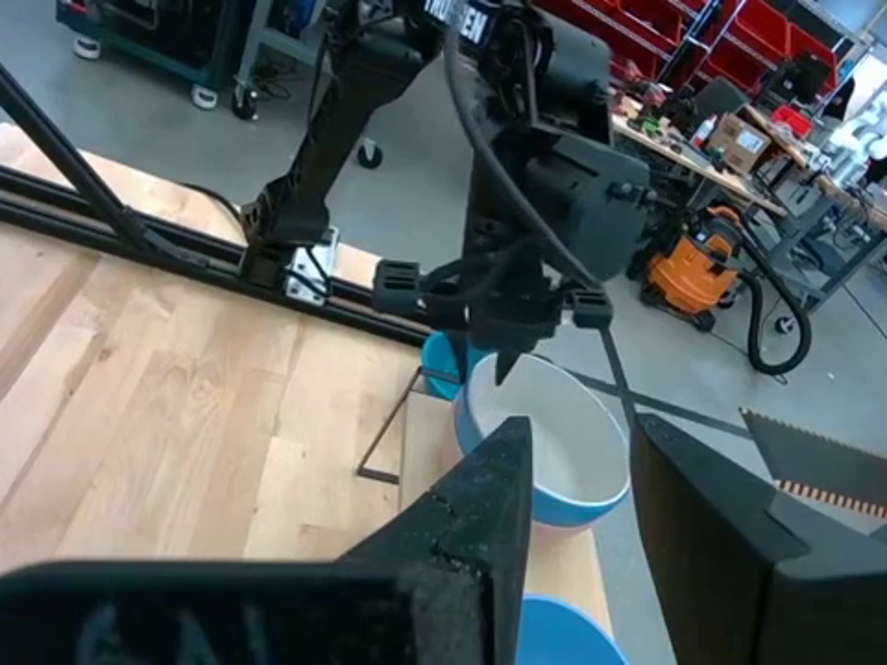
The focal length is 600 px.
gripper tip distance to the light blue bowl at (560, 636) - 35.1 centimetres
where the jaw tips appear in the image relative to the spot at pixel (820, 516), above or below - above
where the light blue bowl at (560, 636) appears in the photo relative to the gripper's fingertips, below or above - below
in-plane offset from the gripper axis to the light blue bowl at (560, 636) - right 1.7 centimetres / down 27.8 centimetres
